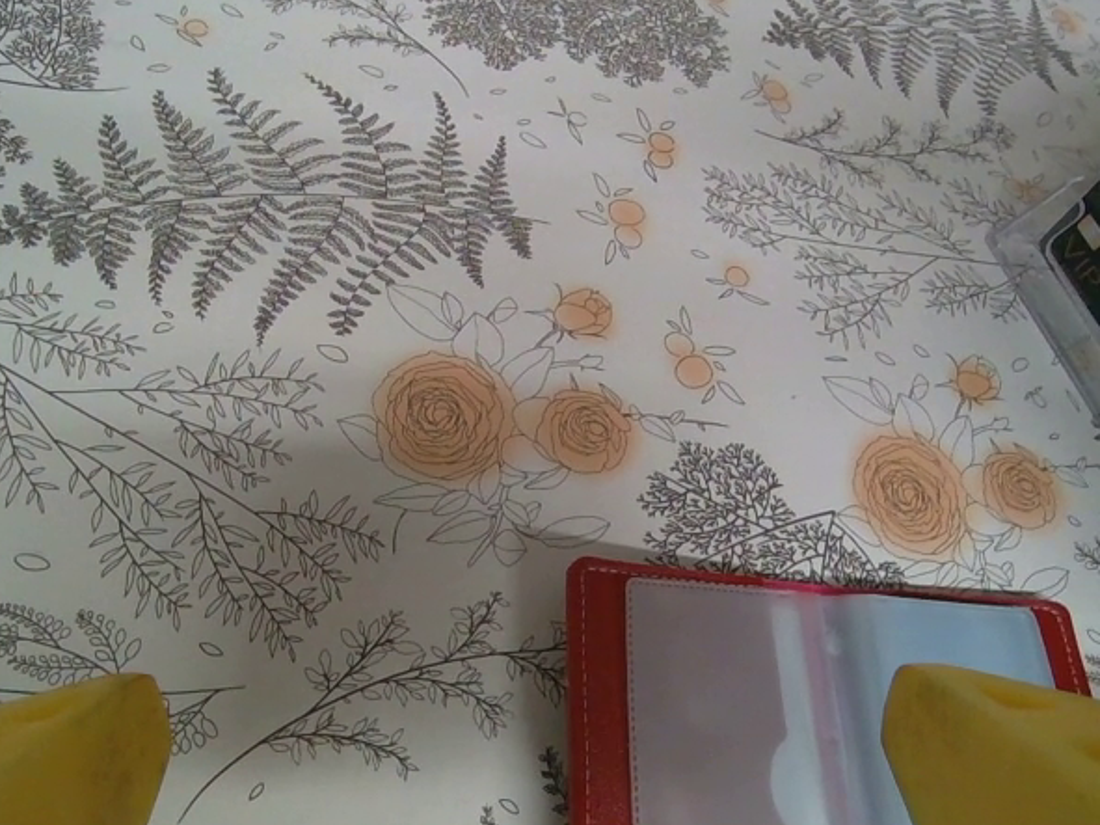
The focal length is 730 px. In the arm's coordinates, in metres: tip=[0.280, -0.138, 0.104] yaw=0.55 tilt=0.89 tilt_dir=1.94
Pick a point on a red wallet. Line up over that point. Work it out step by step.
Red wallet: at (704, 673)
Where the gripper would land: (441, 728)
Gap right in the picture ≈ 0.064 m
Gap up in the picture ≈ 0.012 m
Picture right, in the arm's axes = (cos(yaw), sin(yaw)) = (cos(0.55), sin(0.55)) = (0.853, 0.523)
Picture up, in the arm's axes = (-sin(yaw), cos(yaw)) = (-0.523, 0.853)
Move = gap right × picture right + gap up × picture up = 0.064 × (0.853, 0.523) + 0.012 × (-0.523, 0.853) = (0.048, 0.044) m
Target = tip + move = (0.280, -0.138) + (0.048, 0.044) = (0.328, -0.094) m
Length of the move = √(0.048² + 0.044²) = 0.065 m
Lined up already (within 0.02 m)? 0.065 ≥ 0.02, so no
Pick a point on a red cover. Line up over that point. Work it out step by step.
Red cover: at (598, 626)
Where the gripper would land: (441, 728)
Gap right in the picture ≈ 0.036 m
Gap up in the picture ≈ 0.022 m
Picture right, in the arm's axes = (cos(yaw), sin(yaw)) = (cos(0.55), sin(0.55)) = (0.853, 0.523)
Picture up, in the arm's axes = (-sin(yaw), cos(yaw)) = (-0.523, 0.853)
Move = gap right × picture right + gap up × picture up = 0.036 × (0.853, 0.523) + 0.022 × (-0.523, 0.853) = (0.019, 0.038) m
Target = tip + move = (0.280, -0.138) + (0.019, 0.038) = (0.299, -0.100) m
Length of the move = √(0.019² + 0.038²) = 0.042 m
Lined up already (within 0.02 m)? 0.042 ≥ 0.02, so no
